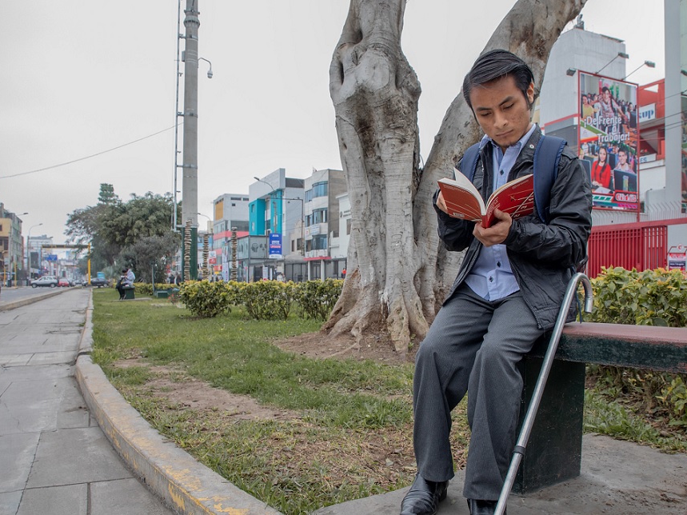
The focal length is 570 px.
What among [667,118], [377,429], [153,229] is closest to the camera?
[377,429]

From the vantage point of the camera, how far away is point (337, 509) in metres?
2.28

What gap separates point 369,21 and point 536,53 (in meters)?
1.97

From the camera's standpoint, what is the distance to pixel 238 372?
17.2ft

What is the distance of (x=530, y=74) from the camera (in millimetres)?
2205

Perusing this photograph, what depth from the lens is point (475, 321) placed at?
2176 millimetres

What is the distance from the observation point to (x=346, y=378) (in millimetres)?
4834

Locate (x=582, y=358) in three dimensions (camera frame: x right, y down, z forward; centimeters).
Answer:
(85, 36, 200)

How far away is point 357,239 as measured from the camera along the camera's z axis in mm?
6803

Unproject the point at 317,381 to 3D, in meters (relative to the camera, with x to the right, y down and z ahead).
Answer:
(-0.21, 1.04, 4.81)

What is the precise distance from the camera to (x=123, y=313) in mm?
14432

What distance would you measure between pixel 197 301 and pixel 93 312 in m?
4.94

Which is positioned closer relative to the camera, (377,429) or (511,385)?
(511,385)

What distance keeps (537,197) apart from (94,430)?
11.4 feet

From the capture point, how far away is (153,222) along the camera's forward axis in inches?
1492

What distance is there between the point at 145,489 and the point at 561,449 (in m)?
2.05

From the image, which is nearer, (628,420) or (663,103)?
(628,420)

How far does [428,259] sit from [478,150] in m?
4.41

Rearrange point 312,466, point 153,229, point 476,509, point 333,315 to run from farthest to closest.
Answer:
point 153,229
point 333,315
point 312,466
point 476,509

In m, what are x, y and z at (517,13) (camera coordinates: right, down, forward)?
(2.00, -2.81, 6.49)

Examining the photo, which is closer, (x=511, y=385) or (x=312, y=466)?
(x=511, y=385)

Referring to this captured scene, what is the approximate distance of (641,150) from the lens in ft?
93.2

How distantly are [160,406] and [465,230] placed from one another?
284 centimetres
